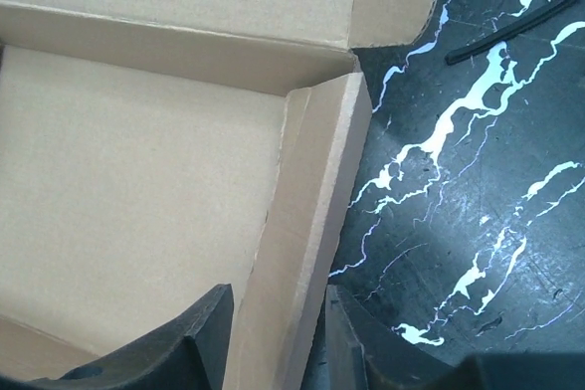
1. what's the side-to-side gap from the fingers to the cardboard located at 150,181
(Unit: m)
left by 0.080
